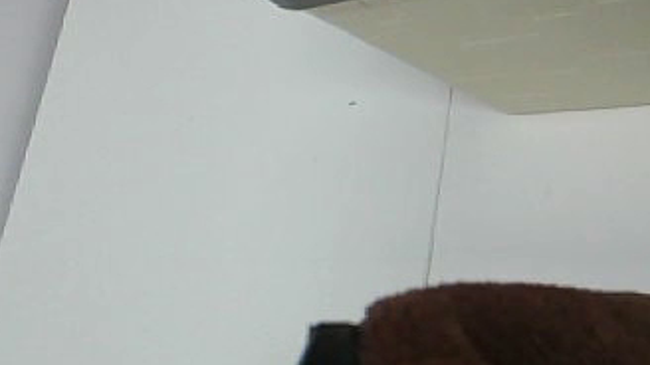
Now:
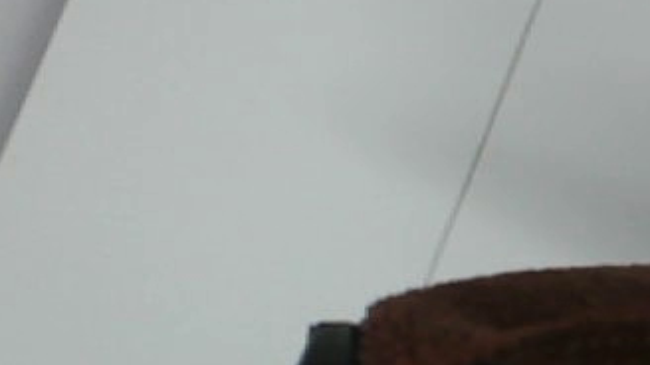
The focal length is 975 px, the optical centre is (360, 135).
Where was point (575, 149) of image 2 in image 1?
out of view
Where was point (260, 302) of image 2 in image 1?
out of view
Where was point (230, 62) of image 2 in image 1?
out of view
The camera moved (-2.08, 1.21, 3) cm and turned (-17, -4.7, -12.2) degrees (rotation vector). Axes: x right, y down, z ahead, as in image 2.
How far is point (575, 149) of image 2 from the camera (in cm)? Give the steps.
Match in image 1: out of view, so can't triangulate
Estimated depth: about 56.5 cm
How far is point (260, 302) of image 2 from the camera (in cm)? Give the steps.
Match in image 1: out of view, so can't triangulate
Estimated depth: about 70.2 cm
